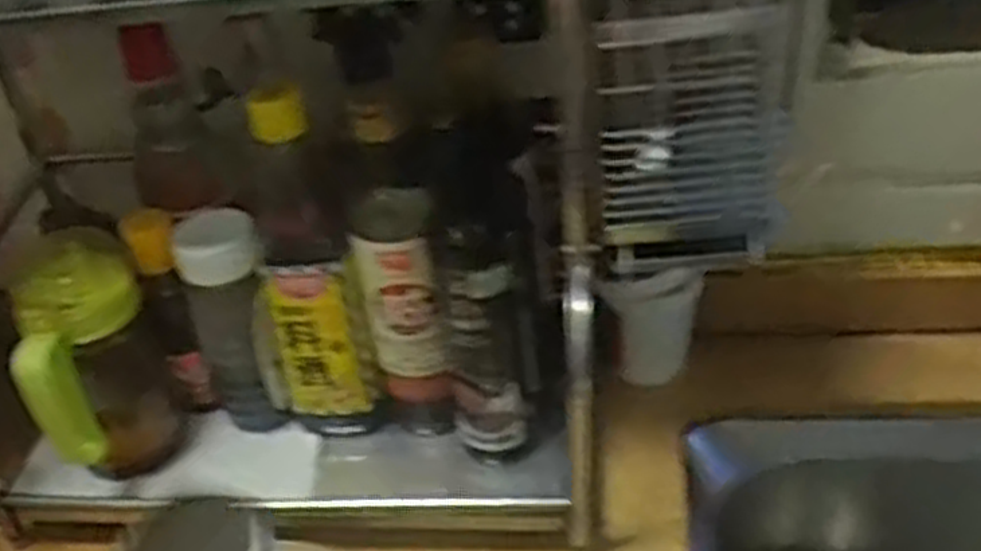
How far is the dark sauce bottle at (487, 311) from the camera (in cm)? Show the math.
Opposite edges: (465, 128), (506, 458)
Physical span ≈ 20.2 cm
Span in the image = sqrt((506 - 465)^2 + (458 - 128)^2) = 333 px
Focal length ≈ 1070 px
Depth = focal length * physical span / span in the image = 1070 * 20.2 / 333 = 64.9 cm
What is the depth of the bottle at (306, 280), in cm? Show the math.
Opposite edges: (258, 89), (347, 437)
Physical span ≈ 22.8 cm
Span in the image = sqrt((347 - 258)^2 + (437 - 89)^2) = 359 px
Depth = focal length * physical span / span in the image = 1070 * 22.8 / 359 = 68.0 cm
